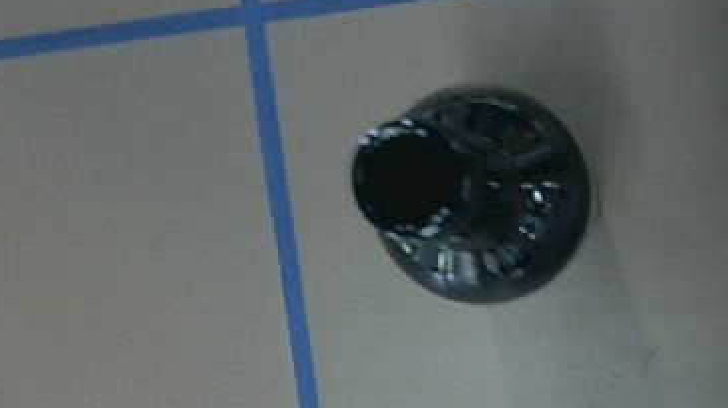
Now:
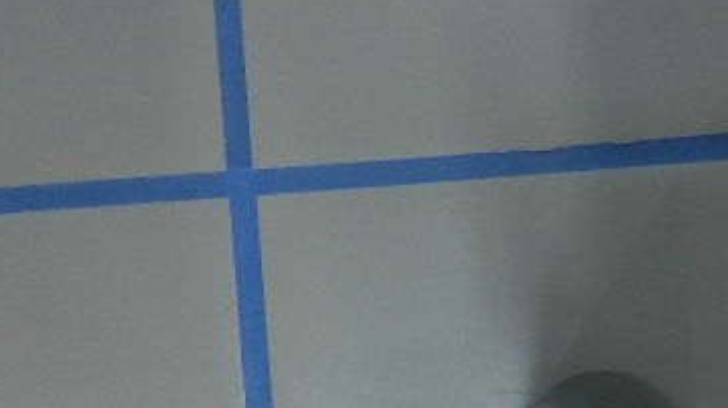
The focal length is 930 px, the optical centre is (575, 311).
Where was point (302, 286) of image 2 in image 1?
[303, 91]
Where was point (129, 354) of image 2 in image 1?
[179, 151]
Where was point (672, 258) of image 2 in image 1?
[586, 53]
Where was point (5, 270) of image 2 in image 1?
[84, 92]
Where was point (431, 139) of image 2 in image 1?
out of view
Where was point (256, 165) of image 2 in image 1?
out of view
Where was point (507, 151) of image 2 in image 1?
out of view
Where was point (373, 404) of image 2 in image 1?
hidden
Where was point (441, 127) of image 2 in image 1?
out of view
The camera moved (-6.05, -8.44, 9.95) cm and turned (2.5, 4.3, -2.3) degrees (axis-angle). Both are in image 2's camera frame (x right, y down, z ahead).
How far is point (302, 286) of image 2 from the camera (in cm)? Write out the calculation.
Match in image 1: (303, 91)
Lens distortion: small
Without the rotation = (303, 91) rotated by (-2.5, -4.3, 2.3) degrees = (237, 116)
Disparity in y = 116 − 286 = -170 px
Pixels from centre = 116 − 311 = -195 px
Depth = (focal length × move down − pixels from centre × move ahead) / disparity = (930 × (-8.44) − (-195) × 9.95) / (-170) = (-7849.2 − (-1940.25)) / (-170) = -5908.95 / (-170) = 34.8 cm
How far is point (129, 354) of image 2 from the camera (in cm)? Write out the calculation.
Match in image 1: (179, 151)
Lens distortion: small
Without the rotation = (179, 151) rotated by (-2.5, -4.3, 2.3) degrees = (103, 170)
Disparity in y = 170 − 354 = -184 px
Pixels from centre = 170 − 311 = -141 px
Depth = (focal length × move down − pixels from centre × move ahead) / disparity = (930 × (-8.44) − (-141) × 9.95) / (-184) = (-7849.2 − (-1402.95)) / (-184) = -6446.25 / (-184) = 35.0 cm
